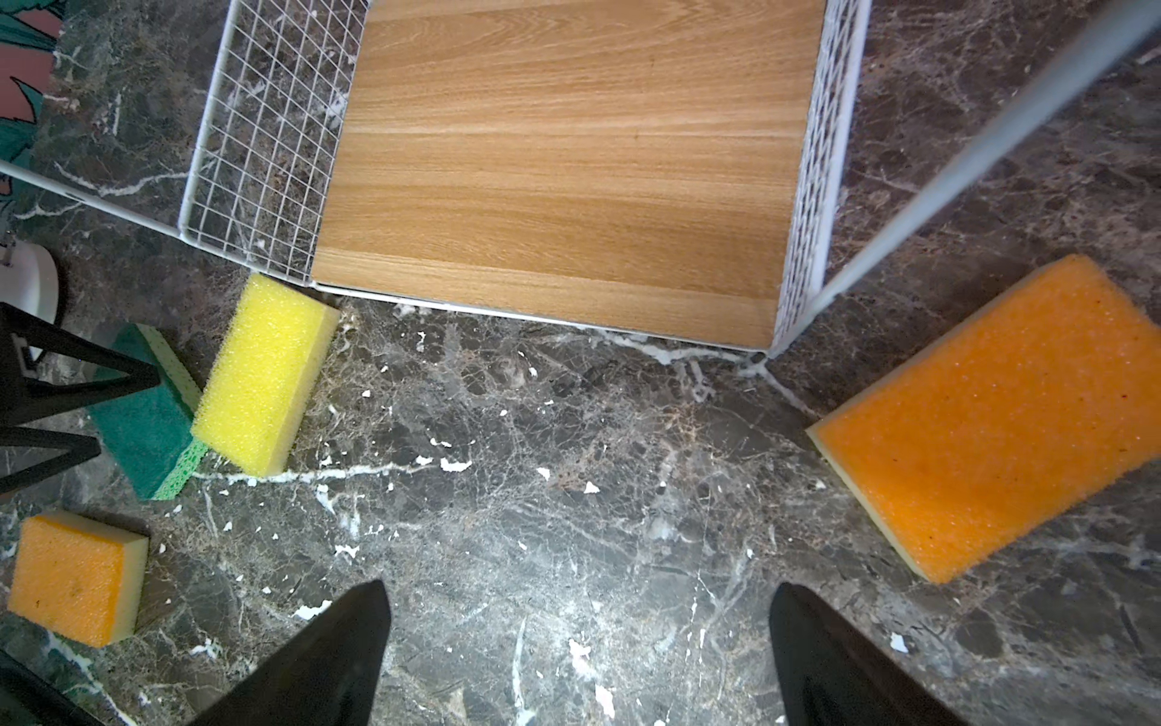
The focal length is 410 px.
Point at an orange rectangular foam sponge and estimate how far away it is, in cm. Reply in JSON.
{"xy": [106, 550], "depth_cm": 29.9}
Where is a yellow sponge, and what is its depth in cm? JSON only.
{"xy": [268, 364], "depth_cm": 27.2}
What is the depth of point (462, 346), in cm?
25.4
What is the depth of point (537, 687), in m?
0.22
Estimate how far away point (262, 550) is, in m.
0.28
